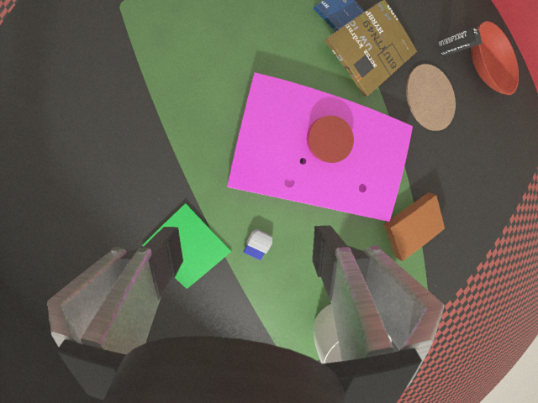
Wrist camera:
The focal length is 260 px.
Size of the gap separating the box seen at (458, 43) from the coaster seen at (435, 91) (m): 0.031 metres
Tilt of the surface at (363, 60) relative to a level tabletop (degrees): 10 degrees
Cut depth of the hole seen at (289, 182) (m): 0.004 metres
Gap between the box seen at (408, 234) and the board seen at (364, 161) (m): 0.006 metres
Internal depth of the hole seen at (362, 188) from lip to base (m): 0.007 metres
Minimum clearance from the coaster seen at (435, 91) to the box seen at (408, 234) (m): 0.090 metres
